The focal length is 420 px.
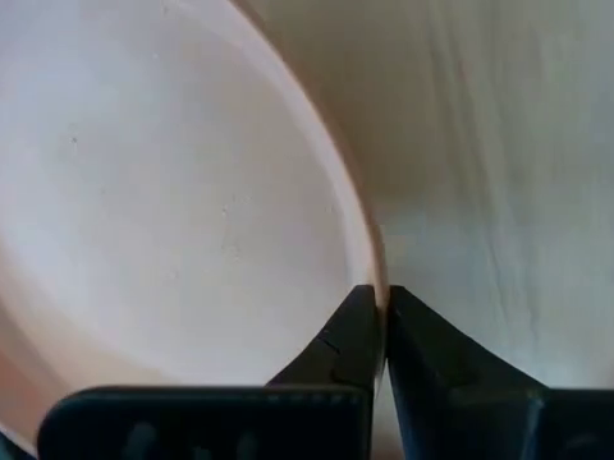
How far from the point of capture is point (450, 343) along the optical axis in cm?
7.1

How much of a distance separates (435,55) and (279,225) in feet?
0.234

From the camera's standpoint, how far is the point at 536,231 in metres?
0.133

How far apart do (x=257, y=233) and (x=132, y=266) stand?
54 millimetres

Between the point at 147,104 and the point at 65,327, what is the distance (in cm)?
9.9

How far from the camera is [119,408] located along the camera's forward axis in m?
0.036

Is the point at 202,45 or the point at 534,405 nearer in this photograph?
the point at 534,405

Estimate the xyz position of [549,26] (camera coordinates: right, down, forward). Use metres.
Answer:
(0.071, -0.060, 0.114)

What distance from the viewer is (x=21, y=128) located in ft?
0.492

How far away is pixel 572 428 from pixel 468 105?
0.113 meters

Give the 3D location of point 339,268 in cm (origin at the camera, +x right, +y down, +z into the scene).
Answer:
(1.0, 1.2, 12.2)

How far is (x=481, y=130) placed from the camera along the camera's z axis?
0.421 ft

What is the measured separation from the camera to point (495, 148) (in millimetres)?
129

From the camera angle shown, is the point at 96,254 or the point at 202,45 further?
the point at 96,254

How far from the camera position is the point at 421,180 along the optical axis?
0.139 meters

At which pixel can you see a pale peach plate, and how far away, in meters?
[138, 203], 0.146 meters

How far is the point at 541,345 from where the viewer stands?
0.476 ft

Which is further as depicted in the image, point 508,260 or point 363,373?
point 508,260
